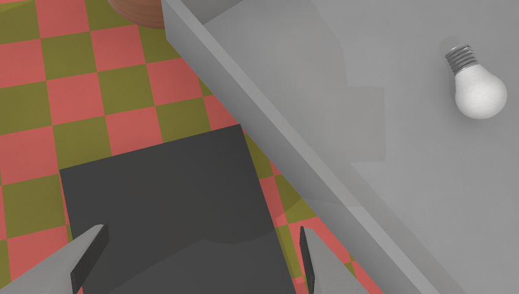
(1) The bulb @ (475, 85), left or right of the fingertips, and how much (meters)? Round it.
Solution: Roughly 0.13 m to the right.
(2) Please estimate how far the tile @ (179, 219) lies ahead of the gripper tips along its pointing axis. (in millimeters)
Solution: 50 mm in the pointing direction.
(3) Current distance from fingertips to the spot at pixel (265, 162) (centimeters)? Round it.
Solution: 8 cm from the fingertips.
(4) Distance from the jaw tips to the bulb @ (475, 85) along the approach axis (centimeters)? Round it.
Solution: Approx. 9 cm.
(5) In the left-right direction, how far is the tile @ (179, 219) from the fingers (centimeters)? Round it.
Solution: Looks like 2 cm to the left.
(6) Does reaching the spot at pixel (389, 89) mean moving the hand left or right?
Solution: For the spot at pixel (389, 89), it's right.
